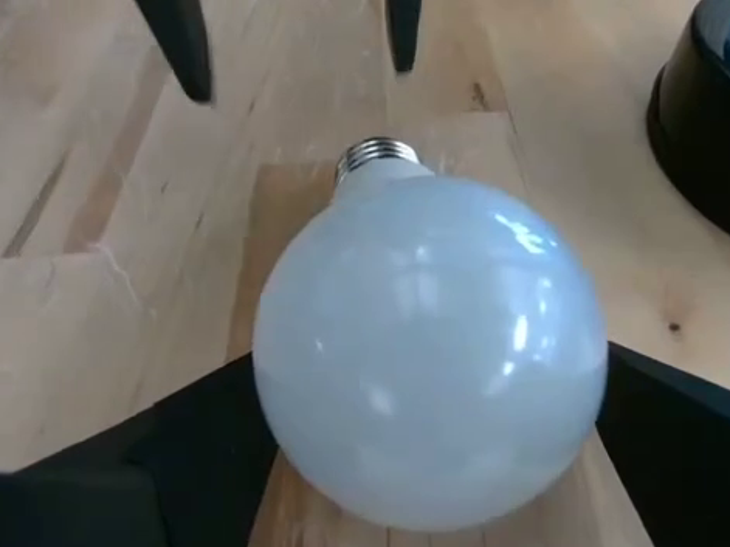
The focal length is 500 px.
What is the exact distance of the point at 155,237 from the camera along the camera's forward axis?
0.150 m

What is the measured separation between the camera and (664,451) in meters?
0.077

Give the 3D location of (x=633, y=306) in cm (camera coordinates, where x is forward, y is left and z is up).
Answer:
(12.1, -6.7, -0.8)

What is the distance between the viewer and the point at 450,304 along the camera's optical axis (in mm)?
69

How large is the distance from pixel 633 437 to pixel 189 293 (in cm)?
10.9

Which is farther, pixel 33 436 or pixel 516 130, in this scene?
pixel 516 130

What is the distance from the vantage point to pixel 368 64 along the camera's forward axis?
0.202 meters

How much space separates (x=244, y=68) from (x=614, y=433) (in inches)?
7.40

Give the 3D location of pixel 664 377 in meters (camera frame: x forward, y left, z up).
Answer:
(0.080, -0.050, -0.017)

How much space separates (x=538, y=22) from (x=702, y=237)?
0.129 metres

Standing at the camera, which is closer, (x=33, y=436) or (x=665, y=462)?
(x=665, y=462)

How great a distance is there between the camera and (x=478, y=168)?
158 mm

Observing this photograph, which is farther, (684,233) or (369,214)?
(684,233)

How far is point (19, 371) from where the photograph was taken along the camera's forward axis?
0.125 m

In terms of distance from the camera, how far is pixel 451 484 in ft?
0.224

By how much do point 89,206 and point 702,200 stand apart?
18.3 cm

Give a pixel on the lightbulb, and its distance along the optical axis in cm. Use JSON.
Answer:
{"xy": [428, 344], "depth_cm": 6.8}

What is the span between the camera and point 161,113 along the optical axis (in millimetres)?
191
